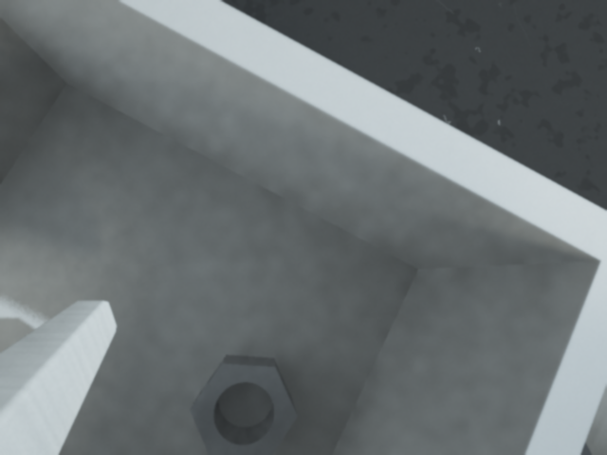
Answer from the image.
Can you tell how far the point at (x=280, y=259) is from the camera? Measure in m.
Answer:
approximately 0.133 metres
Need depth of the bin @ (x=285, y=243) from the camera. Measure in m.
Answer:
approximately 0.134 metres
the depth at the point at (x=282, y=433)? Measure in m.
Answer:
approximately 0.114 metres
